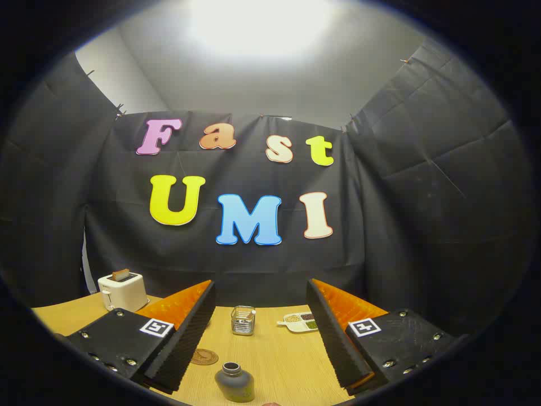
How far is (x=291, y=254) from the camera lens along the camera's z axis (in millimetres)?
881

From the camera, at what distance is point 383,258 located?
2.238ft

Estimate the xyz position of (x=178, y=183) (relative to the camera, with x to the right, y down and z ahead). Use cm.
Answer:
(-52.8, -13.4, 97.2)

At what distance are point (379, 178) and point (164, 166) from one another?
4.078 ft

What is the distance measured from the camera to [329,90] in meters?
1.688

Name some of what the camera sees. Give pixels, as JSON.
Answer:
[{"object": "wooden table", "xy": [288, 361]}]

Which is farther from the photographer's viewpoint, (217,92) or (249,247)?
(217,92)

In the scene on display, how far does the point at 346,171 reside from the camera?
3.435ft

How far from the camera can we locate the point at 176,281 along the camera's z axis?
2.600 ft

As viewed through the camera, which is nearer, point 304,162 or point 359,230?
point 359,230

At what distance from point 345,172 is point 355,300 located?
42.01 inches

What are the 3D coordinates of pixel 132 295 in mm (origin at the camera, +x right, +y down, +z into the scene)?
(-535, 403, 473)

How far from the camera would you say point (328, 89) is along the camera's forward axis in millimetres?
1677

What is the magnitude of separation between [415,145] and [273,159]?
792 mm

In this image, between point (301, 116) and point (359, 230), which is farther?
point (301, 116)

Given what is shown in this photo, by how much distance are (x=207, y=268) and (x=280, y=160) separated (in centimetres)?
79.9

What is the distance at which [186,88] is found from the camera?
1817 mm

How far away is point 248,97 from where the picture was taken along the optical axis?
195.7 cm
